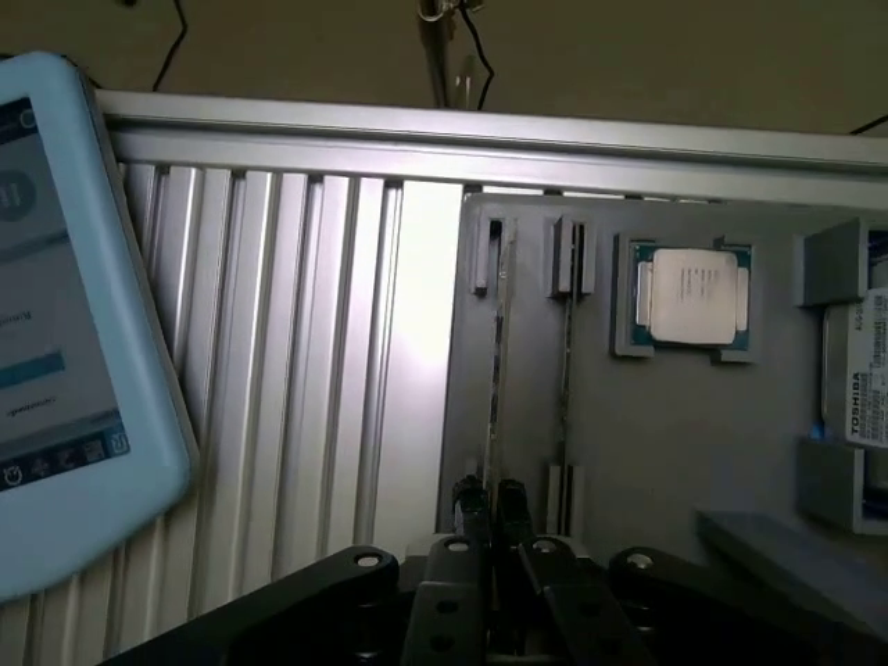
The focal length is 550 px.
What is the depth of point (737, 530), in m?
0.224
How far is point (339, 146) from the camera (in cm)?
27.9
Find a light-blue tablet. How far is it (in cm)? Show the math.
Position in the image: (97, 440)
Edge pixels: (97, 113), (97, 555)
Size in the image = 555 - 113 = 442 px
True size ~ 19.7 cm
Distance from the camera = focal length * true size / size in the image = 550 * 19.7 / 442 = 24.5 cm
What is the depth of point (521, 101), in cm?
109.7
